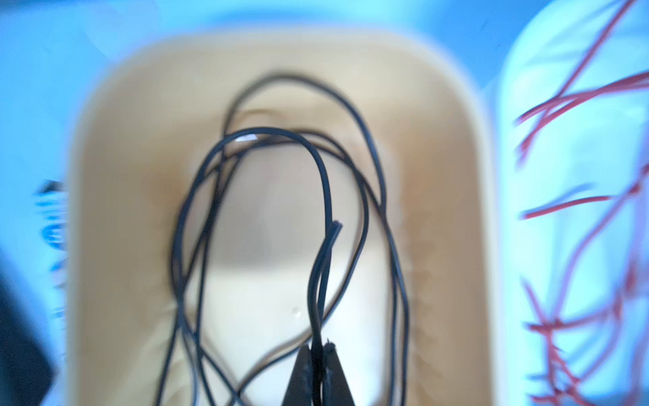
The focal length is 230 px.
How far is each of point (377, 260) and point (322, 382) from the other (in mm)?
89

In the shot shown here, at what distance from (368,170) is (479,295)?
86 millimetres

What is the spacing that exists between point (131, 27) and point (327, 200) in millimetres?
176

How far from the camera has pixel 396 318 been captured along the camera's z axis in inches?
5.55

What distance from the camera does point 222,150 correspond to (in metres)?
0.147

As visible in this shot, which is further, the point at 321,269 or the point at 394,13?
the point at 394,13

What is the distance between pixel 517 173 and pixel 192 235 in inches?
8.34

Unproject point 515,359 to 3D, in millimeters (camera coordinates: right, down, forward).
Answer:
(120, 92, 141)

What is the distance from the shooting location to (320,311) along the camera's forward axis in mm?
139

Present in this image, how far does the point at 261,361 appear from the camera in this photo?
0.137 m

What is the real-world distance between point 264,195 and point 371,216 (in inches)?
2.77

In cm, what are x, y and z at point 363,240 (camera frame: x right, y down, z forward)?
(2.4, 2.3, 14.5)

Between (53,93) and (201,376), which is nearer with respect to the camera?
(201,376)

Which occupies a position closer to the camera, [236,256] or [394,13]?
[236,256]

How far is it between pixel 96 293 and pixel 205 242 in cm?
5.8

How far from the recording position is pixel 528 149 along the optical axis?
0.154 metres

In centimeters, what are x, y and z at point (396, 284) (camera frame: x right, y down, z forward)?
(4.5, 4.9, 14.3)

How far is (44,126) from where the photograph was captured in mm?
153

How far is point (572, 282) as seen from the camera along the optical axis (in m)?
0.147

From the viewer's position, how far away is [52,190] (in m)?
0.140

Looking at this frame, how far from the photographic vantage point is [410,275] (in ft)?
0.465
